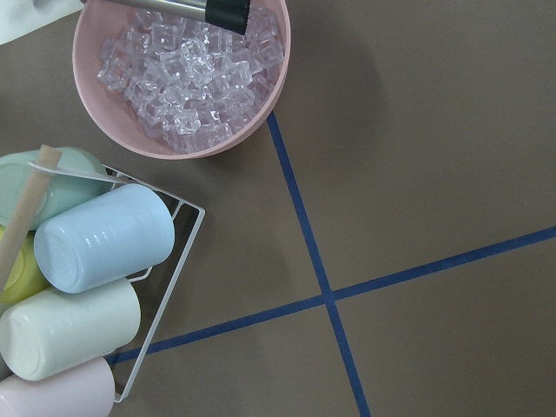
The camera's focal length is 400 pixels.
At what distance from the camera does the surface at (27, 194) appear? (in cm) No need to be exact.
28 cm.

Which lies at a shorter distance from the camera: the surface at (109, 332) or the surface at (504, 326)?
The surface at (109, 332) is in front.

Give me the range from the camera to the surface at (497, 353). (in cm) No need to be exact.
I'd estimate 38 cm.

What is the direct line distance between the surface at (27, 194) and the surface at (504, 326)? (in cm) No need to be exact.
My estimate is 42 cm.

I want to know how far the surface at (235, 334) is from the camera. (in cm) No need to be exact.
About 42 cm from the camera.

What is the direct line distance between the surface at (497, 353) and the surface at (446, 251)? (in cm) No need to be exact.
Around 11 cm, point to point.

Where along the depth axis is the surface at (241, 70), counting from the camera? (in cm) No need to be exact.
Roughly 37 cm from the viewpoint.

what depth is the surface at (446, 251) at
(in cm) No need to be exact.
The surface at (446, 251) sits about 39 cm away.

